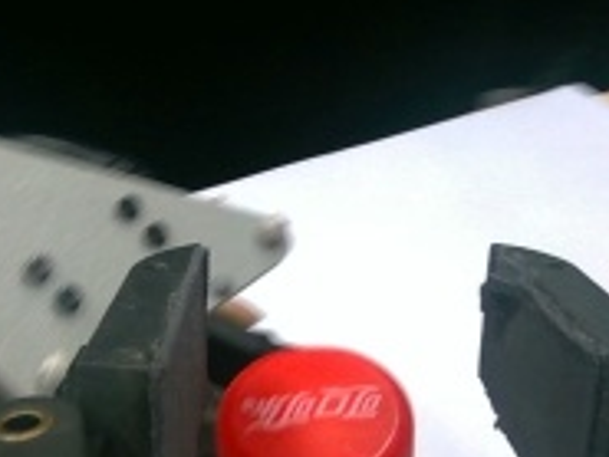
Is the red cap at x=317, y=442 further away from the camera than the surface at x=60, y=340? Format: JSON
=> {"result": false}
Which one's further back, the surface at x=225, y=264 or the surface at x=297, y=225? Format: JSON
=> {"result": "surface at x=297, y=225"}
How far does the camera sit from the surface at x=544, y=198? Give it in mm. Format: JSON
=> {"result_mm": 508}
From the camera, how far is the surface at x=334, y=235? Give it in mm. Format: JSON
=> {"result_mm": 482}
How far is the surface at x=436, y=353 from me, looking through this camera? Give it in mm. Format: JSON
=> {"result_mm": 391}
How far away from the viewer does the surface at x=475, y=152 sit? Give it in mm. Format: JSON
=> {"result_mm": 565}
What's the straight distance from the red cap at x=317, y=442 over to the surface at x=475, y=152? Give it in mm. Format: JSON
=> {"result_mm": 505}
